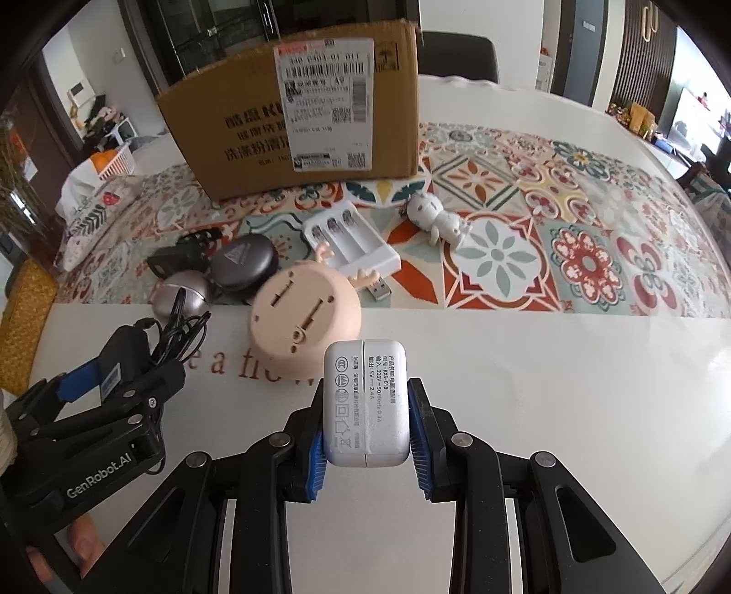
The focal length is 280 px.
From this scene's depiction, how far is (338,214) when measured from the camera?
218 millimetres

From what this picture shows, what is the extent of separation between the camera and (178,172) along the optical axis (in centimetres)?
35.8

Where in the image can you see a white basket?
(116,160)

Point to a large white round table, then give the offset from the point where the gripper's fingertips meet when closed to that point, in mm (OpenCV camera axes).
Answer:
(570, 365), offset (136, -2, 25)

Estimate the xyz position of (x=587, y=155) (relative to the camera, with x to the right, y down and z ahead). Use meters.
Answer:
(0.326, -0.238, 0.274)

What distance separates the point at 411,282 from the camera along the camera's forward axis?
0.20m

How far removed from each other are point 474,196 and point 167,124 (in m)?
0.32

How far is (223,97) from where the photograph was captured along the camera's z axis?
16.5 centimetres

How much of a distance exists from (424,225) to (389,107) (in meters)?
0.11

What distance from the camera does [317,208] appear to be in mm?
247

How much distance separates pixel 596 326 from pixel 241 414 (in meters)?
0.26

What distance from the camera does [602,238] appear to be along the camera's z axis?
0.655 ft

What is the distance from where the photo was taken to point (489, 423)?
0.15m

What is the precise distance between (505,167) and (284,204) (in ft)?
0.79

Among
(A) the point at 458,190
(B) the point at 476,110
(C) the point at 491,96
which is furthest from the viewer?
(C) the point at 491,96

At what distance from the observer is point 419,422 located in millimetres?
84

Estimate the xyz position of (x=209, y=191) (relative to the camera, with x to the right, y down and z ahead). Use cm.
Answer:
(-18.2, -14.1, 26.2)

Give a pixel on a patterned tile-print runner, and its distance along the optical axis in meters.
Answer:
(589, 219), 0.212 meters

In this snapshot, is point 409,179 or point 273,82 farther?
point 409,179
